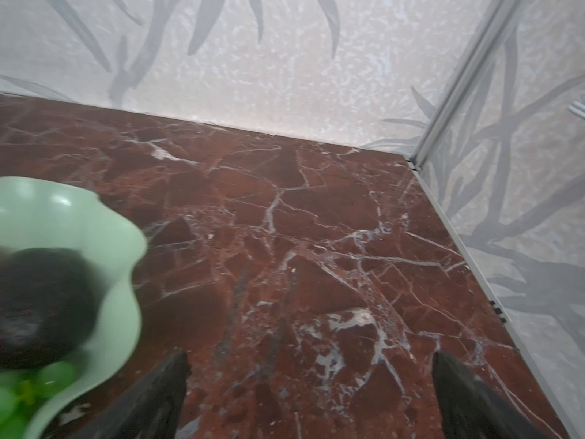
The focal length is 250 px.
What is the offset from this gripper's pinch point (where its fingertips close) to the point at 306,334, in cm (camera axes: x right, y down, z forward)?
(1.0, 5.1, 13.9)

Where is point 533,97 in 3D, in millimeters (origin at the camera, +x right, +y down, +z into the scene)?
(343, -162, 330)

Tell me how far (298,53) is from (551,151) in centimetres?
39.1

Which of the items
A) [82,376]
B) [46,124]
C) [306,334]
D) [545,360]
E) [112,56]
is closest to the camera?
[82,376]

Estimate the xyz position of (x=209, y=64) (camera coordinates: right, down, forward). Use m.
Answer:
(-0.138, -0.244, 0.425)

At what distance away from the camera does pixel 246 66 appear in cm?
42.9

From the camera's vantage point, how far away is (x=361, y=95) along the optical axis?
465mm

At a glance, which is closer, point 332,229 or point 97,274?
point 97,274

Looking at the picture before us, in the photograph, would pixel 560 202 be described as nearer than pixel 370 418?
No

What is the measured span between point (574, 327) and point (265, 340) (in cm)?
35.5

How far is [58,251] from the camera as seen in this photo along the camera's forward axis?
8.05 inches

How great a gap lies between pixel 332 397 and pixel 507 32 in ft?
1.774

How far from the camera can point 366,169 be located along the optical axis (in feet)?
1.444

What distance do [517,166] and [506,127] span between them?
0.212ft

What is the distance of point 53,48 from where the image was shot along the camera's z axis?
405mm

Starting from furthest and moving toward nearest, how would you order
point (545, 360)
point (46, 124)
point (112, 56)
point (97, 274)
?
point (112, 56)
point (46, 124)
point (545, 360)
point (97, 274)

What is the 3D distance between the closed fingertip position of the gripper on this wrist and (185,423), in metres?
0.145

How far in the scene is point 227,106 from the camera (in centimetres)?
47.1

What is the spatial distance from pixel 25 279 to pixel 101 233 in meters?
0.048

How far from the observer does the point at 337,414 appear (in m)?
0.195

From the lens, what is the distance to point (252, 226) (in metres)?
0.310

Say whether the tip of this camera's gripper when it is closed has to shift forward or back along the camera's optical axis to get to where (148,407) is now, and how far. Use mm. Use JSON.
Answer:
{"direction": "back", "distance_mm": 20}

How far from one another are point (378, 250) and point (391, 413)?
16.6 cm

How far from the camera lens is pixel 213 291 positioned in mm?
247

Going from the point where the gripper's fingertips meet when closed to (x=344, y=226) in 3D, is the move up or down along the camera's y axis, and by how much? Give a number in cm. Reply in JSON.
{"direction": "up", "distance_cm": 4.2}

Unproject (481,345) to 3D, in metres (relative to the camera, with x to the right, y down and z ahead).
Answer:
(0.203, 0.127, 0.252)
